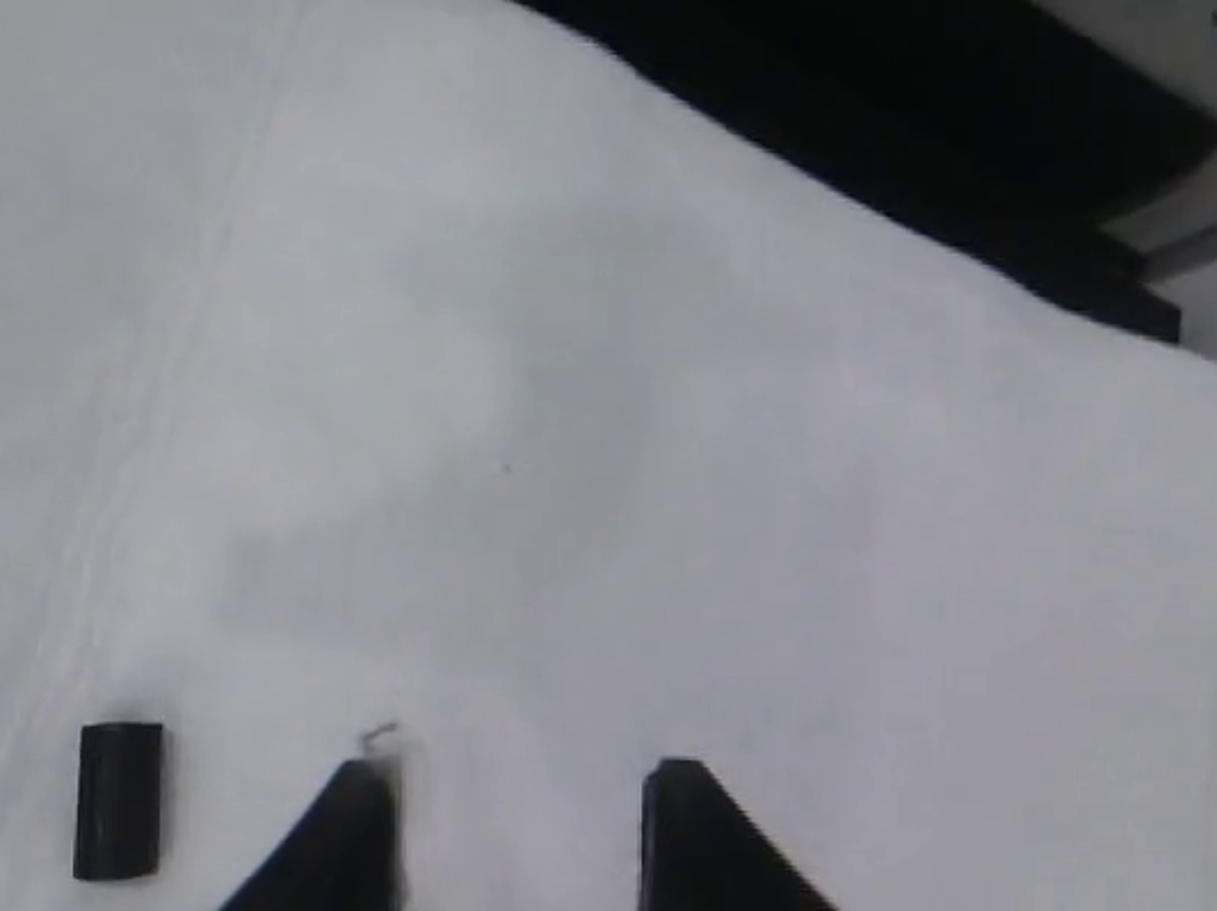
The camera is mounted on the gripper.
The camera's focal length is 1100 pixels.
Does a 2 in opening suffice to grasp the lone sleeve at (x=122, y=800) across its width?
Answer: Yes
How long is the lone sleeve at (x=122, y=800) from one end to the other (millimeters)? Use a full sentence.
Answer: In real life, the lone sleeve at (x=122, y=800) is about 34 mm long.
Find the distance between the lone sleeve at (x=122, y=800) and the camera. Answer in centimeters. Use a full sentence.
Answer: Along the camera's viewing axis, the lone sleeve at (x=122, y=800) is 24.9 cm out.
